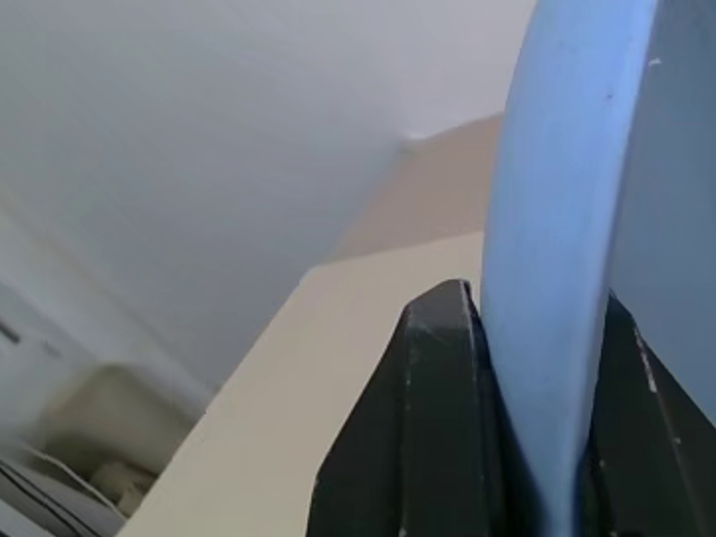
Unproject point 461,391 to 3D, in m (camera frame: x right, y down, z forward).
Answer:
(0.009, 0.010, 0.066)

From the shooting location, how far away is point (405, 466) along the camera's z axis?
0.201ft

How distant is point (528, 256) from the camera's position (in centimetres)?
6.8

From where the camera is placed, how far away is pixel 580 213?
0.208 feet

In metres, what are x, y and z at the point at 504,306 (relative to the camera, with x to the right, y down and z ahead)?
(0.013, 0.003, 0.070)

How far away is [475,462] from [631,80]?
3.3 centimetres

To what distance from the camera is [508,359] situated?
0.068 metres

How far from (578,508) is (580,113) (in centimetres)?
3.3

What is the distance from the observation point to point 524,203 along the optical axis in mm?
70

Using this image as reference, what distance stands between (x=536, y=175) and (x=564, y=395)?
2.0cm

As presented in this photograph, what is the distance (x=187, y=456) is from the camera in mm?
710

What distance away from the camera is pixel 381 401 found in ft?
0.230

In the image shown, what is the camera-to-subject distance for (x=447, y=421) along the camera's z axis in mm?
64

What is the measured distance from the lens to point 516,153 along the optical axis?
0.243 ft

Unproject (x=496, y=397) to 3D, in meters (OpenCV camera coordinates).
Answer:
(0.012, 0.011, 0.068)

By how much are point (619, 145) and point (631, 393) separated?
2.0cm

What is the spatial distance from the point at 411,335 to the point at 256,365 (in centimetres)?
68.6
